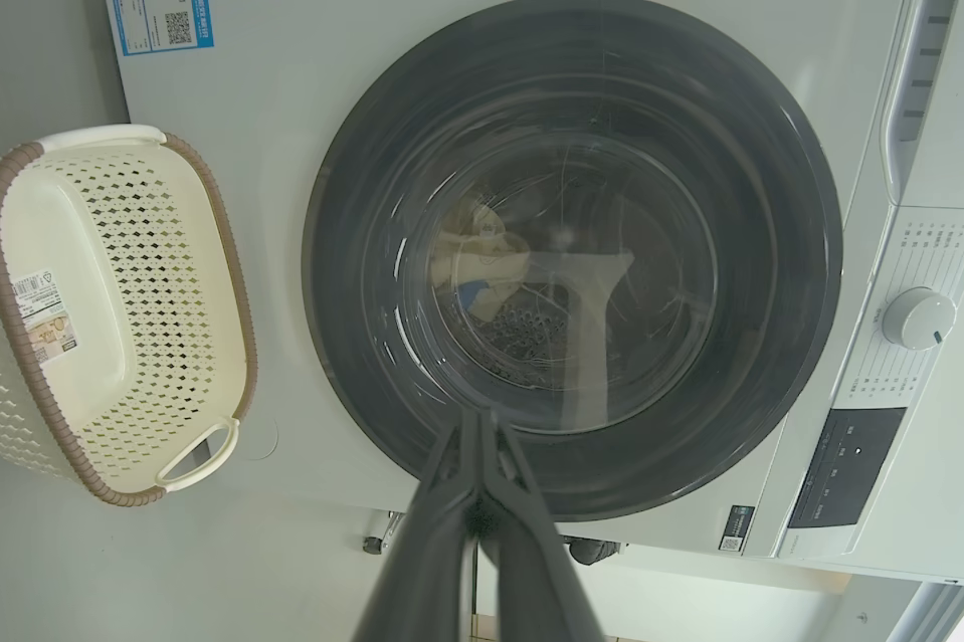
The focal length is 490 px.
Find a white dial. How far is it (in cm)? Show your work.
Location: (918, 318)
Edge pixels: (889, 304), (946, 333)
Size in pixels = sqrt((946 - 889)**2 + (333 - 304)**2) = 64 px
Real size ~ 5.5 cm
Depth = focal length * real size / size in pixels = 490 * 5.5 / 64 = 42.1 cm
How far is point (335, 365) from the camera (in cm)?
49.3
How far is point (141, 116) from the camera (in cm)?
46.9
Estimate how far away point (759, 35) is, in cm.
35.1
